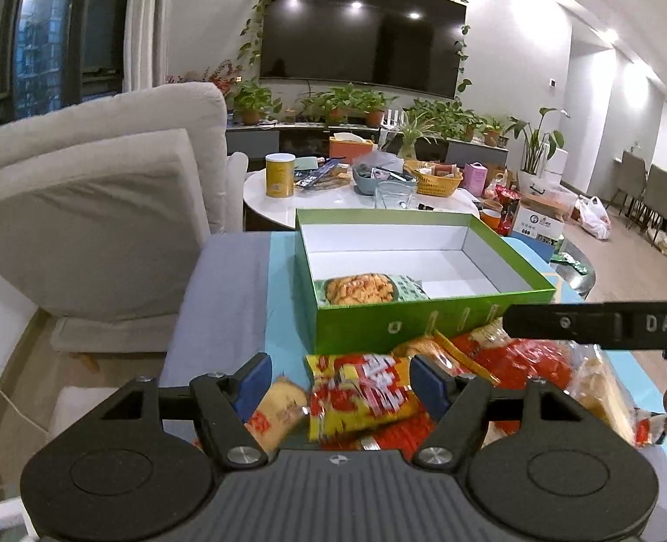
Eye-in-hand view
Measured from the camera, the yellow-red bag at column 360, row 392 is 0.222m away.
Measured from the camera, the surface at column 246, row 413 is 0.103m away.
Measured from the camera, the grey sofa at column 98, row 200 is 0.377m away.
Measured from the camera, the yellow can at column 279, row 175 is 0.882m away.
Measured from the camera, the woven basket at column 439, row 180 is 0.989m away.
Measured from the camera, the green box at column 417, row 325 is 0.293m away.
